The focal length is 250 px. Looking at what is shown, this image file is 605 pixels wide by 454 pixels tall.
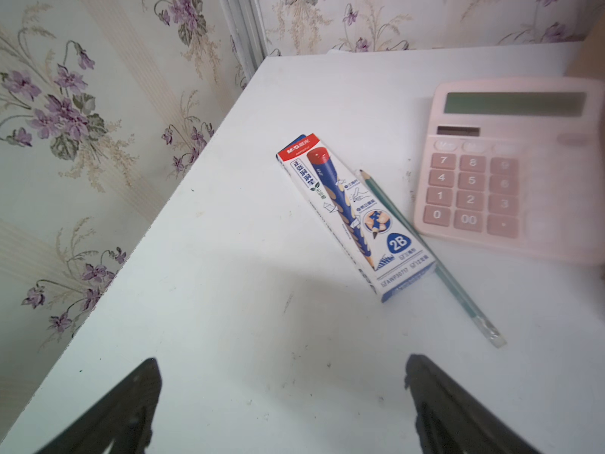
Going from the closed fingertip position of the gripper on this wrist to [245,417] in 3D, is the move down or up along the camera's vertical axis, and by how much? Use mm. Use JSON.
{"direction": "down", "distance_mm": 77}

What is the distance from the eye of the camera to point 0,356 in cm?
22.8

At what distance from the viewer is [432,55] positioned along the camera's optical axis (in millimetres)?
356

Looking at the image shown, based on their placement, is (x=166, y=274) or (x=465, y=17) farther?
(x=465, y=17)

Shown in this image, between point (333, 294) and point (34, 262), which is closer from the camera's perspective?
point (333, 294)

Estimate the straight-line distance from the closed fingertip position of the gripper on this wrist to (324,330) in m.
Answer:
0.11

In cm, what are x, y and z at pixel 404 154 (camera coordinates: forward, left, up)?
(27.4, -10.6, 7.2)

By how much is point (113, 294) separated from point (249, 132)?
0.814ft

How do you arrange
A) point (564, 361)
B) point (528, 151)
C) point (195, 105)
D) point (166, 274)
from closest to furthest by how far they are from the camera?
point (564, 361), point (528, 151), point (166, 274), point (195, 105)

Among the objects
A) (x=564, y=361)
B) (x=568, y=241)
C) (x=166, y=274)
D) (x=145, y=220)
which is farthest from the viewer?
(x=145, y=220)

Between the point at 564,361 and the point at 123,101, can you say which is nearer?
the point at 564,361

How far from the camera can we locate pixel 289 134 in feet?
1.08

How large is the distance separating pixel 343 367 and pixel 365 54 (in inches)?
15.95

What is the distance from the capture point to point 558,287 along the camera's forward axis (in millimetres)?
185

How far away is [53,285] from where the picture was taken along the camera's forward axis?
26.1 centimetres

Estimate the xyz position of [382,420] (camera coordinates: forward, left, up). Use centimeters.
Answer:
(16.5, -5.0, -11.4)

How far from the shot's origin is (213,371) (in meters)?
0.20

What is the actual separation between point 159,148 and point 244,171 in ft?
0.48

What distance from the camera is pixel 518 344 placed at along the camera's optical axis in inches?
6.80

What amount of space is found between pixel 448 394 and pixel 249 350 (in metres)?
0.16

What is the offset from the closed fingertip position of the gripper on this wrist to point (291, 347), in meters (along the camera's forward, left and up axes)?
(0.102, 0.003, -0.038)

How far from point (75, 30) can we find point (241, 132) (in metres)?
0.19

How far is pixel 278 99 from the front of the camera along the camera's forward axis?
0.38m

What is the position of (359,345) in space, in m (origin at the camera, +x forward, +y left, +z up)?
(0.190, -0.041, -0.081)

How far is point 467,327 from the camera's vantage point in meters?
0.18

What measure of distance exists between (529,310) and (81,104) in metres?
0.43

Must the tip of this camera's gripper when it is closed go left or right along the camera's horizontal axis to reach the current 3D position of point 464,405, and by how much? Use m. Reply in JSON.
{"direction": "right", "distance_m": 0.049}
